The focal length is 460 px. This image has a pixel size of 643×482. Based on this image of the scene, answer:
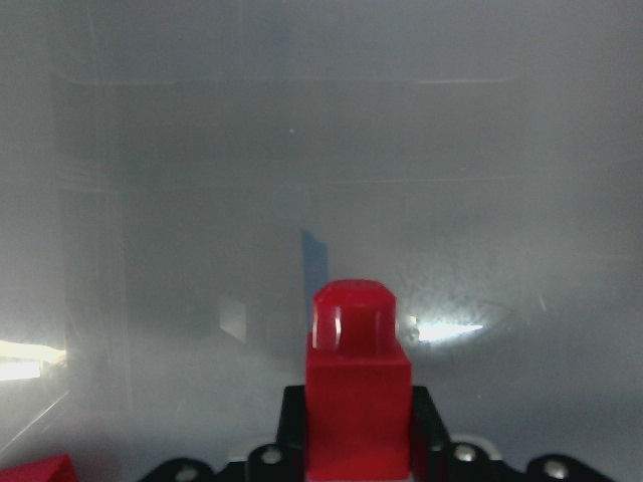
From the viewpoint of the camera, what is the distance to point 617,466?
0.202m

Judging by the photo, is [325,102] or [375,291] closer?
[375,291]

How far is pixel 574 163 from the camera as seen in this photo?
18.6 centimetres

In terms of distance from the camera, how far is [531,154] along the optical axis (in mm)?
185

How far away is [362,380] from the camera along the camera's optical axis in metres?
0.143

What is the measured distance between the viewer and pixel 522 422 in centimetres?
19.7

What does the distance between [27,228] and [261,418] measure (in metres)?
0.118

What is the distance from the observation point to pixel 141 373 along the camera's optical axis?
0.186 metres

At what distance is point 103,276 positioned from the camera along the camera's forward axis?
18.1 cm

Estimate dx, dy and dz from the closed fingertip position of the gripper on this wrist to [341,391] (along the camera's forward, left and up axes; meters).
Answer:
(-0.018, 0.007, 0.012)

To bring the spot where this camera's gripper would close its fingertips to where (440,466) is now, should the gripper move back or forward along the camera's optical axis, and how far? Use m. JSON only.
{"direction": "back", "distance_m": 0.049}

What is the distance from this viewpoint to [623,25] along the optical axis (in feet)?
0.593

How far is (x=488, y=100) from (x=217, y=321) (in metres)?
0.138

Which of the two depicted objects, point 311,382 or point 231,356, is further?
point 231,356

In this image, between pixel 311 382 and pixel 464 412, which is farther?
pixel 464 412

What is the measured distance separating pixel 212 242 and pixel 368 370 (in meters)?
0.080

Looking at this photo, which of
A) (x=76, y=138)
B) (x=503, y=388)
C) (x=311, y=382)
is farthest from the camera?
(x=503, y=388)

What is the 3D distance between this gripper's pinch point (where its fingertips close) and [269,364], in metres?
0.045

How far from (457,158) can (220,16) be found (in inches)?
4.13

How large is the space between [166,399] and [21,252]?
0.080m

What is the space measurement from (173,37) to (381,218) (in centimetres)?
10.4

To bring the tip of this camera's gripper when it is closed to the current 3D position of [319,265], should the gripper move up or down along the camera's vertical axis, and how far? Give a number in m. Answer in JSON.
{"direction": "up", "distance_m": 0.049}

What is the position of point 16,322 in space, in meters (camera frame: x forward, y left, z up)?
(0.181, 0.121, -0.032)

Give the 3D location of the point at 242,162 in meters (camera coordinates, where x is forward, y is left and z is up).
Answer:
(0.179, 0.032, 0.030)

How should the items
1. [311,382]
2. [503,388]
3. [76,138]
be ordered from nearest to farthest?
1. [311,382]
2. [76,138]
3. [503,388]

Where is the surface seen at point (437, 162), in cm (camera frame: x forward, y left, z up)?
(18.3, -4.4, 3.1)

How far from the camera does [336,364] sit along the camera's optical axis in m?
0.143
